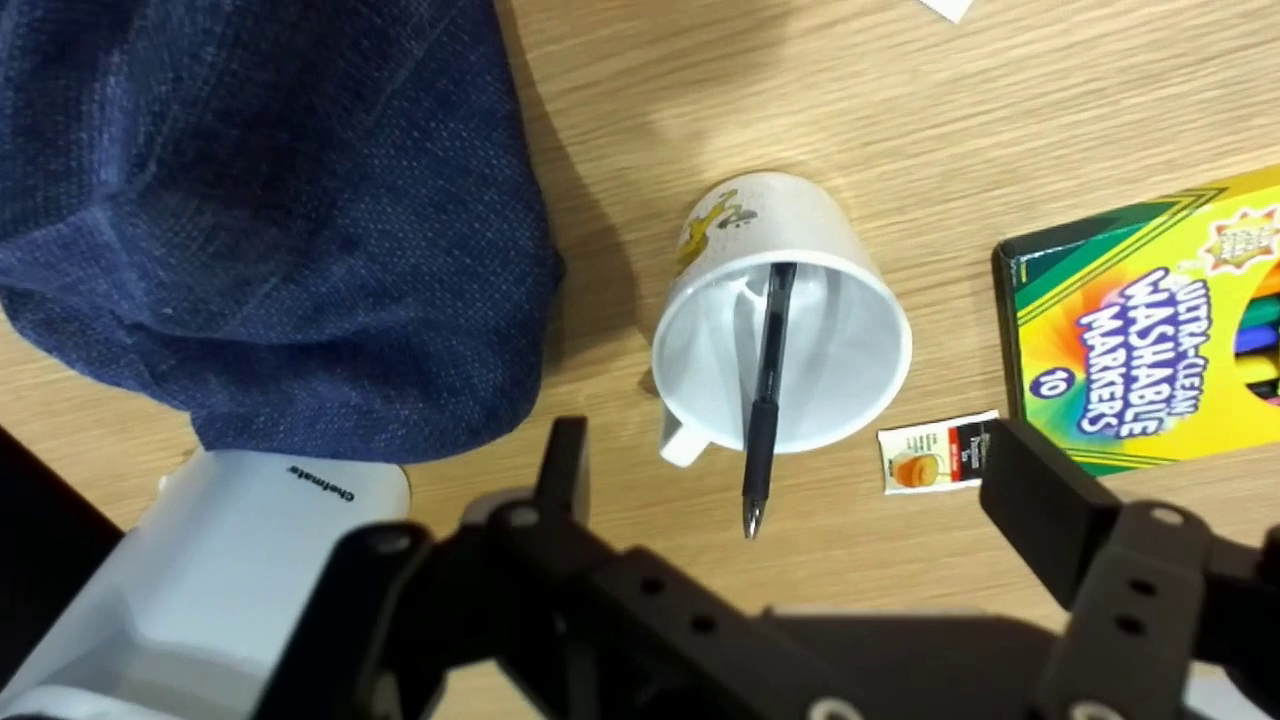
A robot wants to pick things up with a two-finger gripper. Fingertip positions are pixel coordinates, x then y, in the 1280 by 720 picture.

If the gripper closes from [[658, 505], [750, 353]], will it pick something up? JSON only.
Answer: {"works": false, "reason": "misses"}

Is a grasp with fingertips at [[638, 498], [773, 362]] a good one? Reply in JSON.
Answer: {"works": false, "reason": "slips"}

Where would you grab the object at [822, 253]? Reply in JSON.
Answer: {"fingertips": [[610, 378], [780, 488]]}

